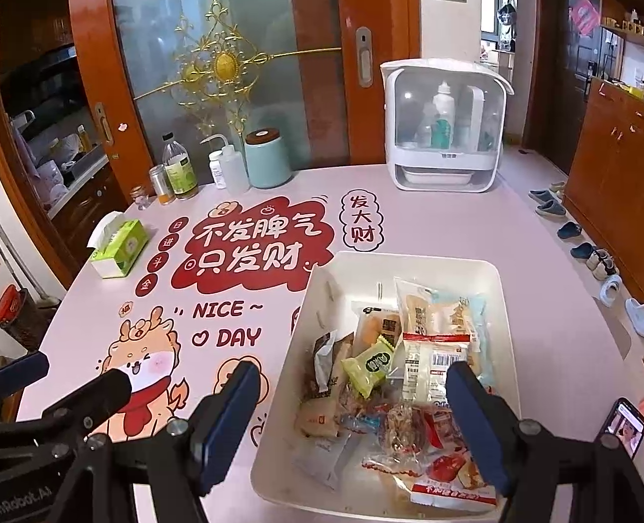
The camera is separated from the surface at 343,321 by 17.0in.
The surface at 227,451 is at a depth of 3.3in.
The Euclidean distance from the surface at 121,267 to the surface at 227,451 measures 25.4in.
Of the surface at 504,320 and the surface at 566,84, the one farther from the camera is the surface at 566,84.
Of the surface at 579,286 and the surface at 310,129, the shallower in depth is the surface at 579,286.
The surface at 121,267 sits 22.6in from the camera.
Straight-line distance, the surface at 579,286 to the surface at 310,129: 29.7in.
